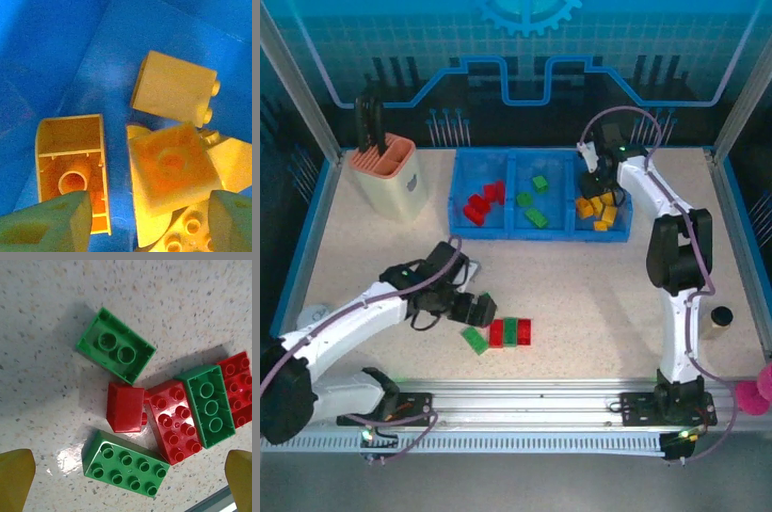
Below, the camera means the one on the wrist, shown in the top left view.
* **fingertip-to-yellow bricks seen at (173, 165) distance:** 1.1 inches.
